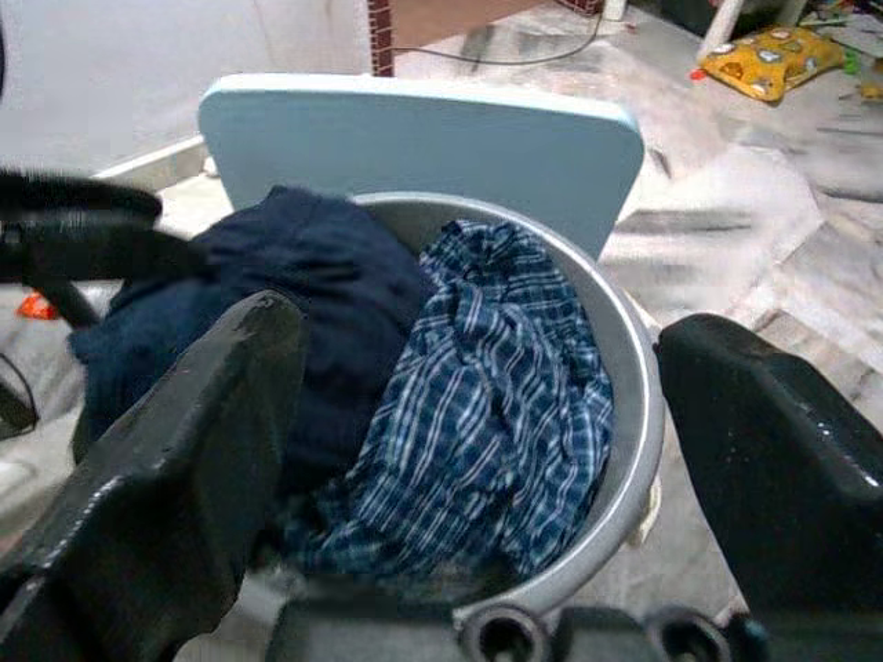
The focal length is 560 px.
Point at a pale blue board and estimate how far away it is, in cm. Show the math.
Pixel: (553, 157)
Edges: (201, 124), (633, 184)
Size in the image = √((633 - 201)² + (184 - 124)²) = 436 px
True size ≈ 39.6 cm
Depth = focal length · true size / size in the image = 560 · 39.6 / 436 = 50.9 cm
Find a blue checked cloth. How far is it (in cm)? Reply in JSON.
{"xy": [476, 472], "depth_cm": 34.3}
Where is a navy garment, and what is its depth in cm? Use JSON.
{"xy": [308, 247], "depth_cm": 39.7}
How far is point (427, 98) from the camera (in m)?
0.47
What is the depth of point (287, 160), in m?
0.52
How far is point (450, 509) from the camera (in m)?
0.34
